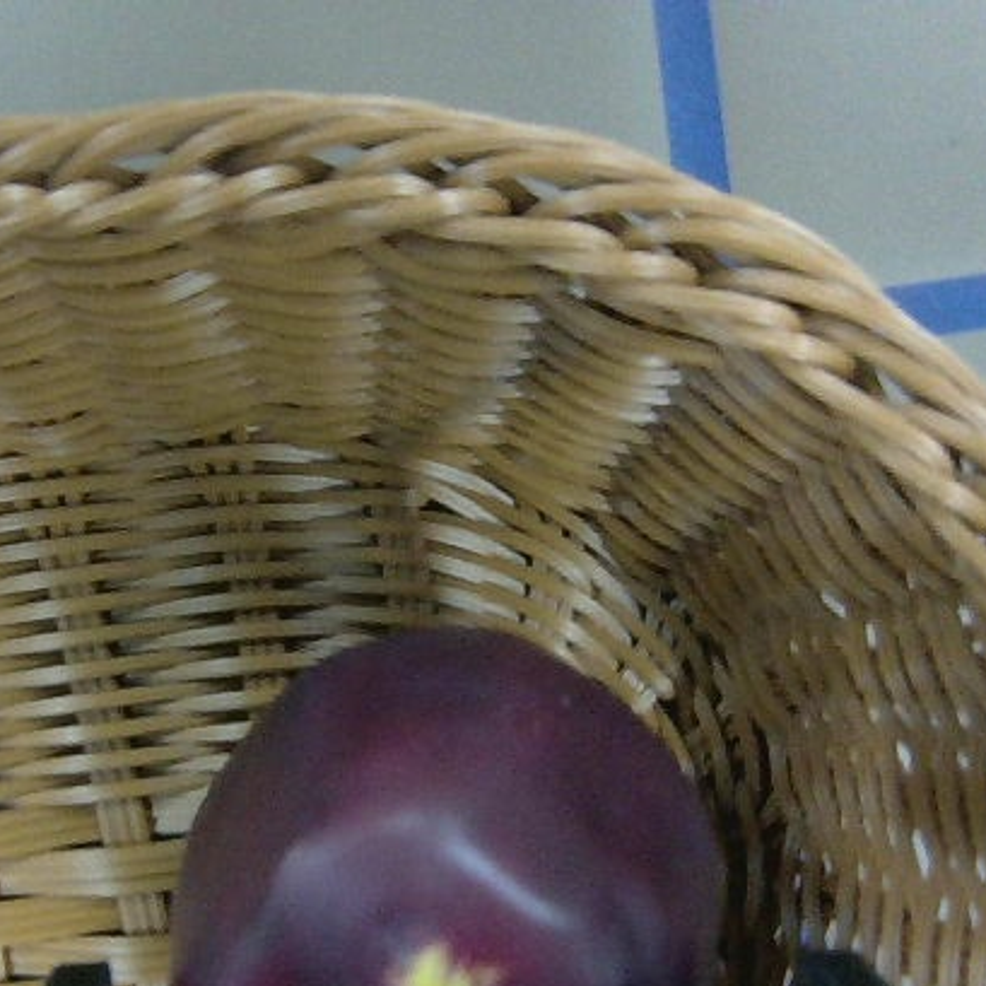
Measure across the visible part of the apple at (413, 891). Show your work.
Physical size ≈ 8.0 cm
Edge pixels: (177, 891), (722, 891)
Apparent size = 722 - 177 = 545 px
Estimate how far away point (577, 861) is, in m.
0.144
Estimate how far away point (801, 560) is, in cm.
17.5
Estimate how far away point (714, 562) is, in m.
0.194
